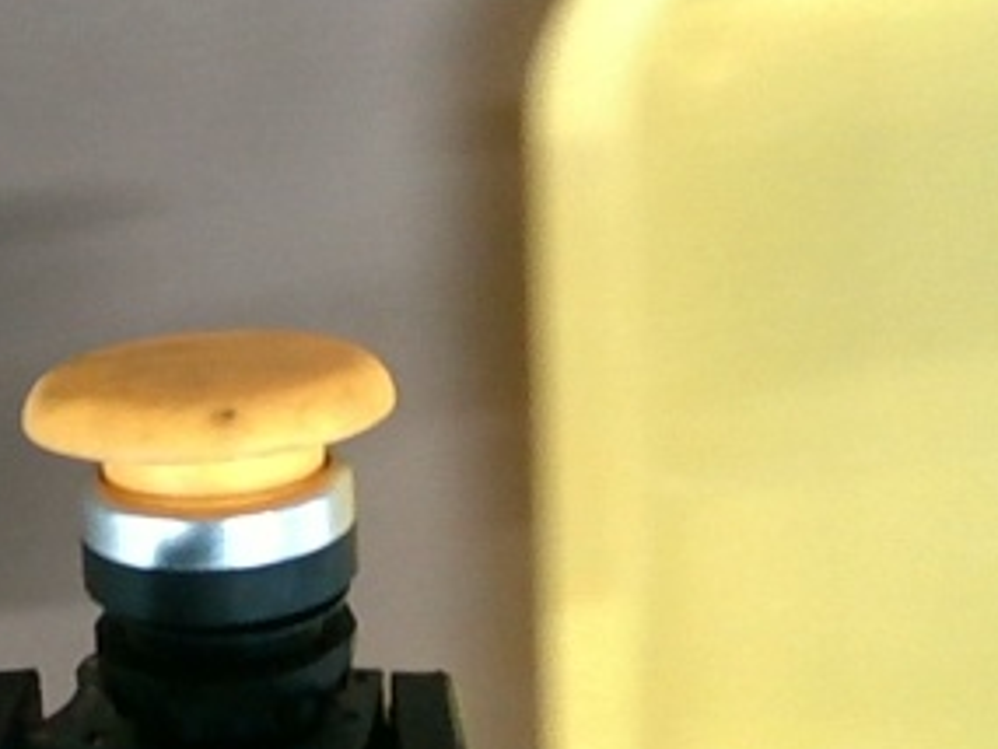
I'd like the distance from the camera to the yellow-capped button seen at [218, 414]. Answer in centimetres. 12.9 centimetres
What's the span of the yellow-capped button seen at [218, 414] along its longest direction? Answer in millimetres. 36 millimetres
